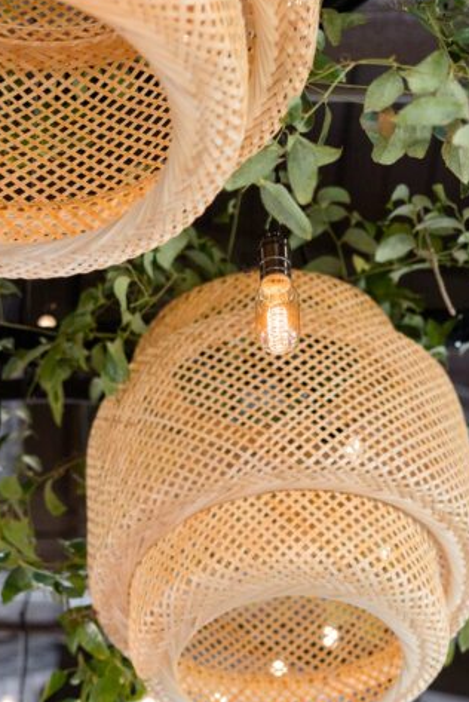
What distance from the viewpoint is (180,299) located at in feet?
7.17

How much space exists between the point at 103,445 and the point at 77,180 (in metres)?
0.64

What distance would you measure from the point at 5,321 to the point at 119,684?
0.63 metres

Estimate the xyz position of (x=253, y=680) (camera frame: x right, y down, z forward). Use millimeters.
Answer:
(25, 447, 2188)

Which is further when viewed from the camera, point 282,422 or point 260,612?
point 260,612

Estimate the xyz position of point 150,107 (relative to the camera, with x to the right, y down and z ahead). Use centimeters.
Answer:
(-8, -22, 148)

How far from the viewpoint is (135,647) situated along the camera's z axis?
6.43ft

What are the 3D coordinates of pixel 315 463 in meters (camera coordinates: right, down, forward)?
(0.09, 0.12, 1.79)

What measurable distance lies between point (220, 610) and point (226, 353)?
1.00 ft

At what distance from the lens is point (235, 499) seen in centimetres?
183

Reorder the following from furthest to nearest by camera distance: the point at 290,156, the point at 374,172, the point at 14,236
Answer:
1. the point at 374,172
2. the point at 290,156
3. the point at 14,236

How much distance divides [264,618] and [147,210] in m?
1.18

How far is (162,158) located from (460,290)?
10.7 ft

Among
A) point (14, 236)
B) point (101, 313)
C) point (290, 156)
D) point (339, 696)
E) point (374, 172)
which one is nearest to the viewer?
point (14, 236)

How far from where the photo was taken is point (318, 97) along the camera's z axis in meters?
1.98

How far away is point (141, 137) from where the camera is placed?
1.46 m

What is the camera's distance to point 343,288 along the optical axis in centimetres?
208

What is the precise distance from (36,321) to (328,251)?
197cm

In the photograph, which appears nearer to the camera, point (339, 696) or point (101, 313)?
point (339, 696)

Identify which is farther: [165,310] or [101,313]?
[101,313]

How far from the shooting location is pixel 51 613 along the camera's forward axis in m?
5.72

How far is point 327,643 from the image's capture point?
7.42 feet

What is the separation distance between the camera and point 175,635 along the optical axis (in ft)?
6.32
